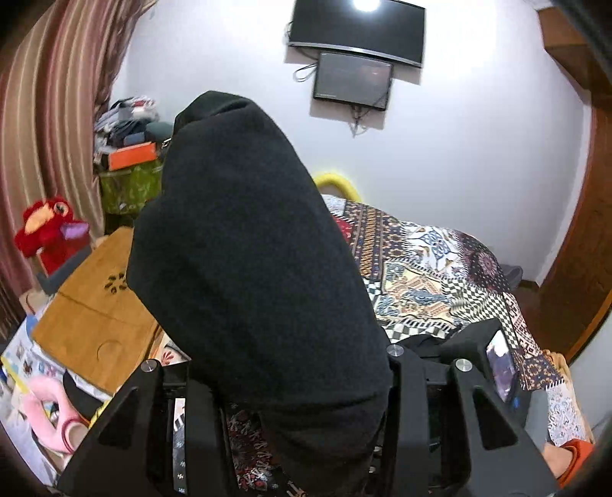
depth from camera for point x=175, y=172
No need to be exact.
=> Somewhere near 0.06 m.
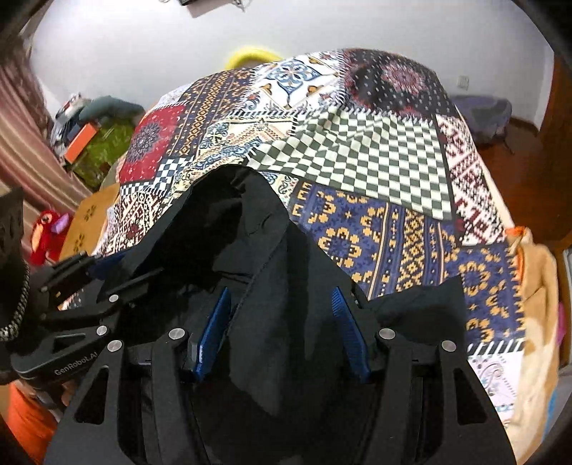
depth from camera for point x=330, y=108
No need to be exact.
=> Somewhere near 0.30 m.
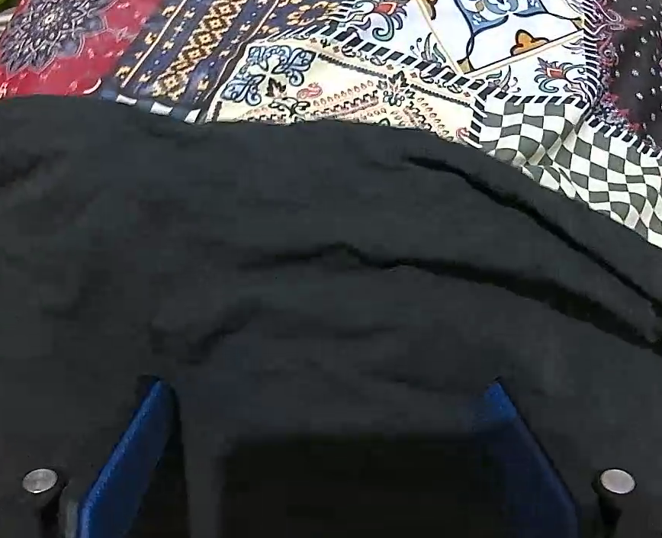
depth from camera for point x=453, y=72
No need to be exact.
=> Somewhere near 0.30 m.
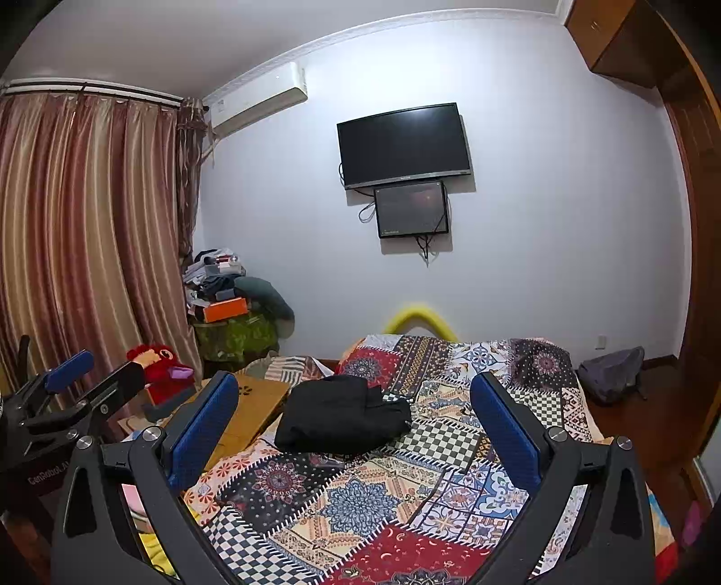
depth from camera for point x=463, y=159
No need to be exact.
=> Somewhere near 1.24 m.
